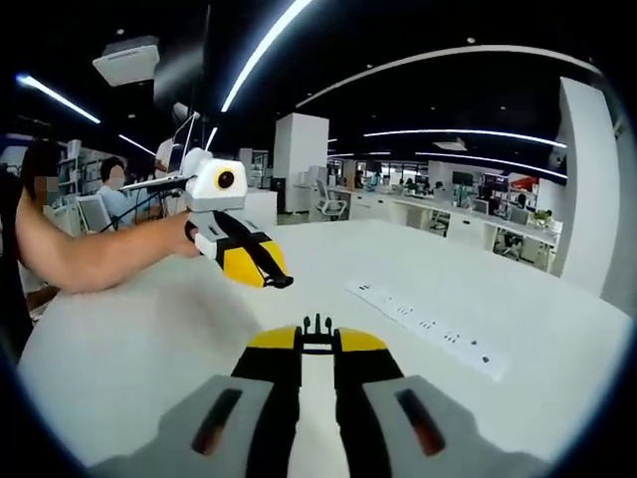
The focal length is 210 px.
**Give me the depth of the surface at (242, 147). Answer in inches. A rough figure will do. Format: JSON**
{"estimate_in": 198}

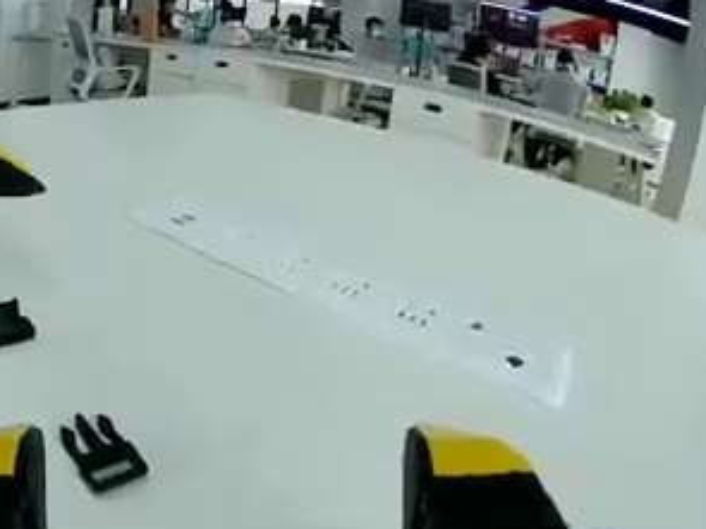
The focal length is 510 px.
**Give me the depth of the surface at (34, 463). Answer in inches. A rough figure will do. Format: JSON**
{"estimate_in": 3}

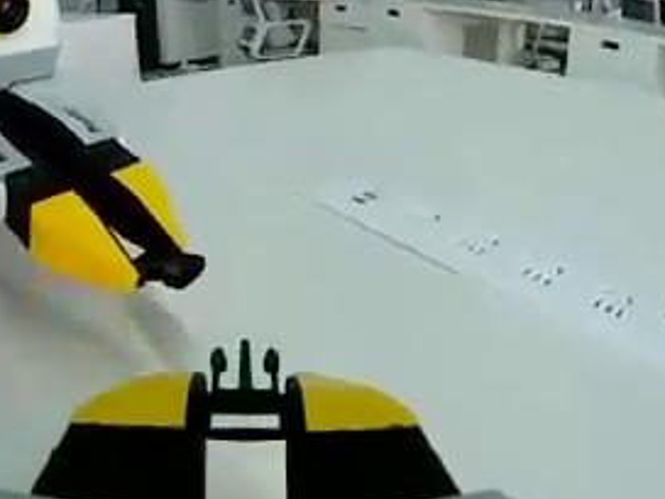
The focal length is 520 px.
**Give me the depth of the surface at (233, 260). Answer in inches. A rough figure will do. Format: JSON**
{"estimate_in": 11}

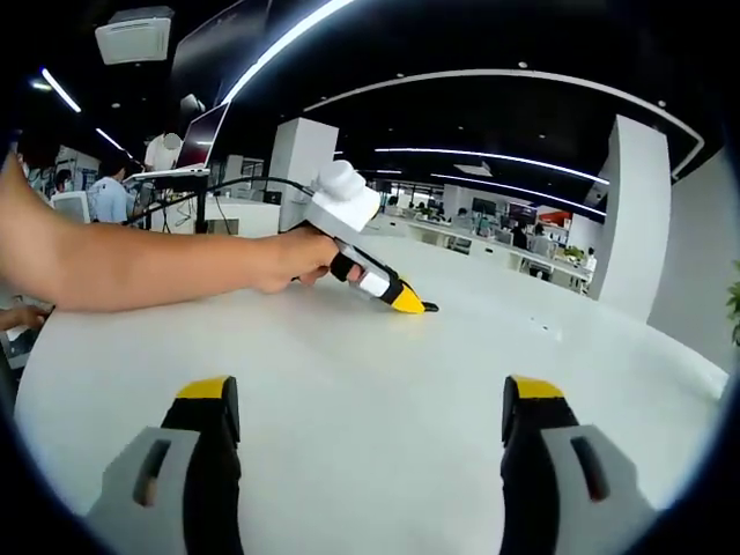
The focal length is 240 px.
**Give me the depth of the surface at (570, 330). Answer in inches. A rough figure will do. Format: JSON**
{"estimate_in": 12}

